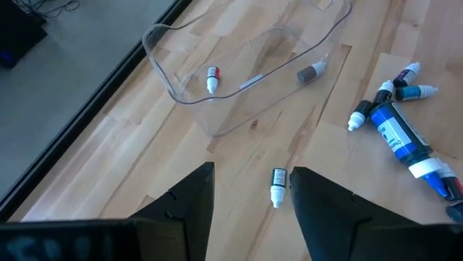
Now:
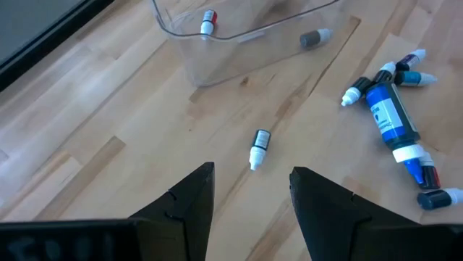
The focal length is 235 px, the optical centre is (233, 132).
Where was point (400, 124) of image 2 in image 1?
[409, 141]
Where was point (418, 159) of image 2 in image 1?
[436, 172]
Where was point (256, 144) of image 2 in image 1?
[274, 183]
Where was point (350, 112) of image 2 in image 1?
[358, 136]
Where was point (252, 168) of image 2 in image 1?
[275, 206]
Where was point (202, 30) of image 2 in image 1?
[208, 86]
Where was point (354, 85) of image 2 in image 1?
[356, 109]
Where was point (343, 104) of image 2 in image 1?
[350, 129]
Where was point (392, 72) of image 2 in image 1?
[391, 90]
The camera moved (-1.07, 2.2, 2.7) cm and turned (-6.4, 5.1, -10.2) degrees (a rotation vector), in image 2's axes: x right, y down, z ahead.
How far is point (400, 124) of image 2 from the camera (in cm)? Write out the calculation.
Match in image 1: (409, 141)
Lens distortion: small
Without the rotation = (409, 141) rotated by (6.4, -5.1, 10.2) degrees = (376, 142)
Shift in x = 376 − 400 = -24 px
Pixels from centre = 376 − 233 = 143 px
Depth = (focal length × move right − pixels from centre × move ahead) / shift = (235 × (-1.07) − 143 × 2.7) / (-24) = (-251.45 − 386.1) / (-24) = -637.55 / (-24) = 26.6 cm
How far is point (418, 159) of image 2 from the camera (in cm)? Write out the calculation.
Match in image 1: (436, 172)
Lens distortion: small
Without the rotation = (436, 172) rotated by (6.4, -5.1, 10.2) degrees = (392, 174)
Shift in x = 392 − 418 = -26 px
Pixels from centre = 392 − 233 = 159 px
Depth = (focal length × move right − pixels from centre × move ahead) / shift = (235 × (-1.07) − 159 × 2.7) / (-26) = (-251.45 − 429.3) / (-26) = -680.75 / (-26) = 26.2 cm
